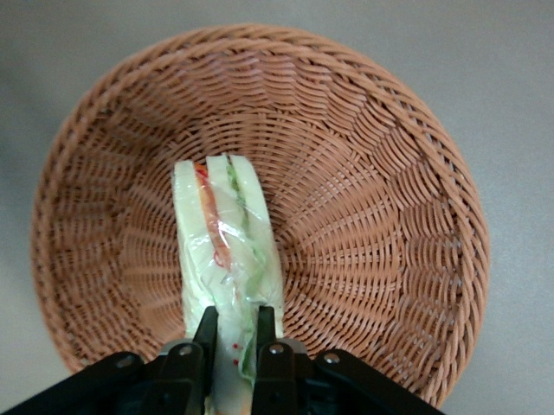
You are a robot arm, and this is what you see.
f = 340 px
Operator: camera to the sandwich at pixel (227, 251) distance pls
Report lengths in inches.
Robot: 6.2
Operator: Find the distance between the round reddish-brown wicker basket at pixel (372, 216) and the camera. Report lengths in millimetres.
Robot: 231
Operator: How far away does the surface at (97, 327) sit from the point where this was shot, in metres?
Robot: 0.250
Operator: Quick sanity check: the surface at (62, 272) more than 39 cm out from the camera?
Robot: No.
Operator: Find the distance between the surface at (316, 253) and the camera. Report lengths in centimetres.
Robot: 24.0
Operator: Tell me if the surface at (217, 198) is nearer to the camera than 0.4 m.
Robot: Yes.
